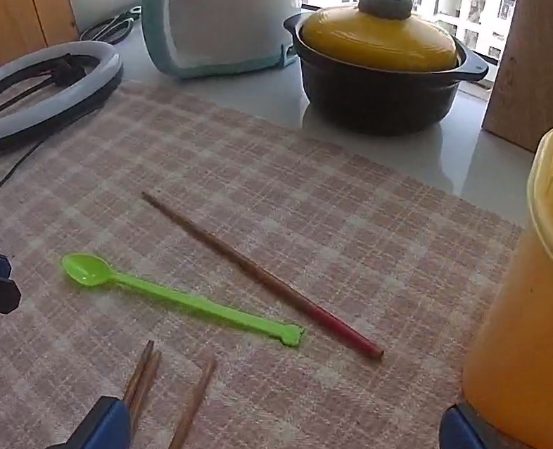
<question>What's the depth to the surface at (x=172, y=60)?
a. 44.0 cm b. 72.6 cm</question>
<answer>a</answer>
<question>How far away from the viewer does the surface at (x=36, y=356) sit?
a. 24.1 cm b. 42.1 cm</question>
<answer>a</answer>
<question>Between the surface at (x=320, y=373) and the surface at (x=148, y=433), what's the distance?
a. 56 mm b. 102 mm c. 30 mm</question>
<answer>b</answer>
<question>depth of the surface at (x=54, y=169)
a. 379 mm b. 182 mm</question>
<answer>a</answer>
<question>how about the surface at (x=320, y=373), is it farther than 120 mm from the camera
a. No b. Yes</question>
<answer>b</answer>
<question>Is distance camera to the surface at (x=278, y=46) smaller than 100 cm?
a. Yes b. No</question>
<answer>a</answer>
